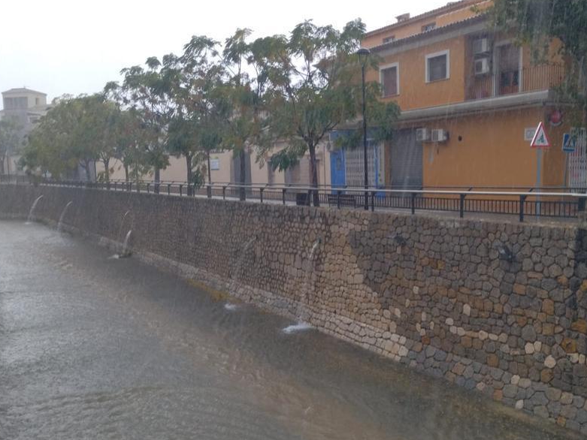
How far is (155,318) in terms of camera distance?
18.4 metres

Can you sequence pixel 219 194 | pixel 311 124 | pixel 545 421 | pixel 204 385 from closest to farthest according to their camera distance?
pixel 545 421, pixel 204 385, pixel 311 124, pixel 219 194

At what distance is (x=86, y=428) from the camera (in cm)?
1081

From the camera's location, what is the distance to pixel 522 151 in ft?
57.0

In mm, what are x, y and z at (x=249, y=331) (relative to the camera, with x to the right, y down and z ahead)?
(-1064, 2706, 16733)

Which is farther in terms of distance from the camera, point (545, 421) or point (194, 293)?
point (194, 293)

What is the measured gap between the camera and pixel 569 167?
17.2 meters

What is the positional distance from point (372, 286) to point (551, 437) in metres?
5.84

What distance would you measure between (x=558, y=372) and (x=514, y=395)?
2.98ft

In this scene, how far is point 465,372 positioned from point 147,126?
23.5m

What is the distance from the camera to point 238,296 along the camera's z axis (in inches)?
804

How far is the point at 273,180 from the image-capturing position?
3144 cm

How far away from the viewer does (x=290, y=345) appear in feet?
50.1

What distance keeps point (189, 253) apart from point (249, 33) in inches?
304

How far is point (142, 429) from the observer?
34.9 ft

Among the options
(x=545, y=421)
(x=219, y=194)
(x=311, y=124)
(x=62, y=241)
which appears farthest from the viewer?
(x=62, y=241)

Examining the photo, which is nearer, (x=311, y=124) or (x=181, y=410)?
(x=181, y=410)

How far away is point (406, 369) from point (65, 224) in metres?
32.5

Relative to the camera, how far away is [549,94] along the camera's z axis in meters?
16.1

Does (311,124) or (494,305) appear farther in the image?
(311,124)

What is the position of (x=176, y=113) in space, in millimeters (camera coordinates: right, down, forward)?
(-4704, -4283, 28758)

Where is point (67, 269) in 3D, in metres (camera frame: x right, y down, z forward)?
(-8.57, 1.93, 27.08)

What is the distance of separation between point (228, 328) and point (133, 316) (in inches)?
121
